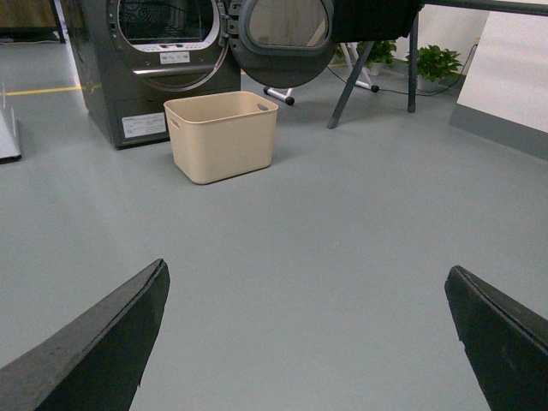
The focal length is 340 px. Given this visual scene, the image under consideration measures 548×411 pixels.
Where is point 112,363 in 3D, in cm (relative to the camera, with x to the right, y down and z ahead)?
(-3.4, 3.3, 7.3)

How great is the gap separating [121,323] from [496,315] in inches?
3.38

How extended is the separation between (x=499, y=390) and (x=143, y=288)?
0.087 m

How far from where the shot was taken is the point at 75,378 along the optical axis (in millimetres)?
61

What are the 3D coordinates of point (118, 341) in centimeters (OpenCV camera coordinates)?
(-3.4, 2.9, 7.4)

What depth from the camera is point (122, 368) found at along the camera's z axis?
0.254ft

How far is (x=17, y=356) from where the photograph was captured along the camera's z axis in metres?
0.640

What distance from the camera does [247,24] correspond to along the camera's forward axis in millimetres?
1252

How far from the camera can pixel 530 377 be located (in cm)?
7.2

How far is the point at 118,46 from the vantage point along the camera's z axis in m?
1.179

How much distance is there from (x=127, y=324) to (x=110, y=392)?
0.56 inches

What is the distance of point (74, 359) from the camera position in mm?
62

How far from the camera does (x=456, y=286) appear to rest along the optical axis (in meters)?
0.095

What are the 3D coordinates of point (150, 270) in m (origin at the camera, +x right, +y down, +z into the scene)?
(-0.033, 0.016, 0.092)

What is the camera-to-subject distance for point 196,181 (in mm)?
1182

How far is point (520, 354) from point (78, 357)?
0.298 ft
